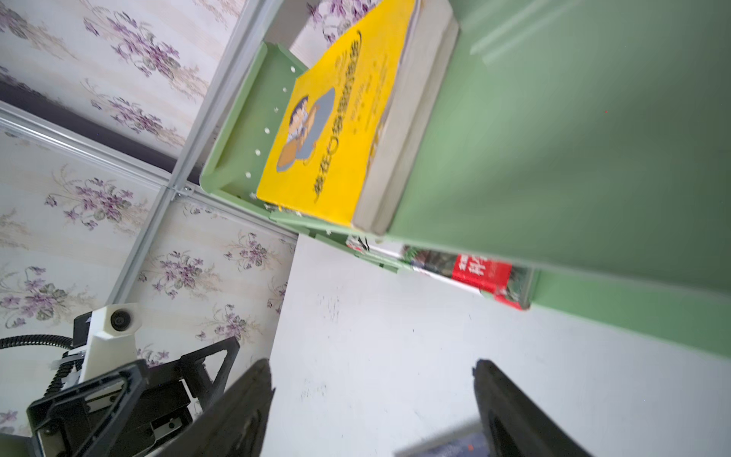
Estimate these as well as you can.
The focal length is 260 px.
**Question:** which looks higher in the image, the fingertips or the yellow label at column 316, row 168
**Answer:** The yellow label at column 316, row 168.

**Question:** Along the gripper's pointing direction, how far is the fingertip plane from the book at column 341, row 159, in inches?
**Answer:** 4.1 in.

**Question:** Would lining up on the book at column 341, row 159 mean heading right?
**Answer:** No.

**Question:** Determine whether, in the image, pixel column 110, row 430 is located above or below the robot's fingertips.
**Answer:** Below.

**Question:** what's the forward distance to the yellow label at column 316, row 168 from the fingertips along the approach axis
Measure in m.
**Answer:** 0.127 m.

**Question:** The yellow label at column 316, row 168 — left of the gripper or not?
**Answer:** Yes.

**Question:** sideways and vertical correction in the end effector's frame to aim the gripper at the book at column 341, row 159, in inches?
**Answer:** 0.7 in left / 2.0 in up.

